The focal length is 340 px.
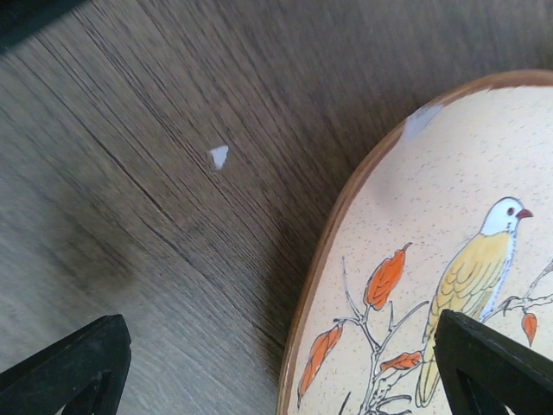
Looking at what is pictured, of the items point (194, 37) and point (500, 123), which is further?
point (500, 123)

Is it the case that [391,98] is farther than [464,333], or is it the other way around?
[391,98]

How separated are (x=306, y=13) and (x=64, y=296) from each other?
117 mm

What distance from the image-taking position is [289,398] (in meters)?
0.109

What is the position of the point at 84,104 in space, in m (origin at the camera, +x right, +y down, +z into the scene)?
(-0.054, -0.030, 0.093)

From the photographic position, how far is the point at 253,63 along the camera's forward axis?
0.346 ft

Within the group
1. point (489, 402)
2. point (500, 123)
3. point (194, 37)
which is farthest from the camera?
point (500, 123)

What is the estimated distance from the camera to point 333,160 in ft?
0.403

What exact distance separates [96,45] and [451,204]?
0.131 meters

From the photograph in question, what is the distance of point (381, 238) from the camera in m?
0.124

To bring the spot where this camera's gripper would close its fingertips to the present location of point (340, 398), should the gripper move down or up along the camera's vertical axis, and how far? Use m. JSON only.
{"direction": "down", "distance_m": 0.042}

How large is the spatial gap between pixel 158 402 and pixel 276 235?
0.076 metres

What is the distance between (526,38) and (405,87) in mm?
63

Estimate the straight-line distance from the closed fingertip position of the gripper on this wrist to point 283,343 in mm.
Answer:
45

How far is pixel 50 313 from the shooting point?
0.341ft

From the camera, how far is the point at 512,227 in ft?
0.487

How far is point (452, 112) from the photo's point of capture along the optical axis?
0.350ft

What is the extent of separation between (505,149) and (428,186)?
0.036 metres

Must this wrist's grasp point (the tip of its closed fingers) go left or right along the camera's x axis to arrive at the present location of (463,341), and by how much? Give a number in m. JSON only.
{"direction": "right", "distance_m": 0.043}

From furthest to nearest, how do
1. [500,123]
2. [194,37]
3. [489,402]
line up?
[500,123] > [194,37] > [489,402]

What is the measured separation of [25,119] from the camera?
0.090 meters

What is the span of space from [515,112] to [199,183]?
11.3 centimetres

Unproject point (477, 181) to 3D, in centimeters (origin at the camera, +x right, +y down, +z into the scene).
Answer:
(7.8, -1.2, 13.2)

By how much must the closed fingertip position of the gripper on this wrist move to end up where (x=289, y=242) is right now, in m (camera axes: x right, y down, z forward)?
(0.003, -0.023, 0.030)

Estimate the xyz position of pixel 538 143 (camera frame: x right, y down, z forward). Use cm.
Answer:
(10.3, -2.6, 13.3)

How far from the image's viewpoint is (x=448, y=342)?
0.288 ft
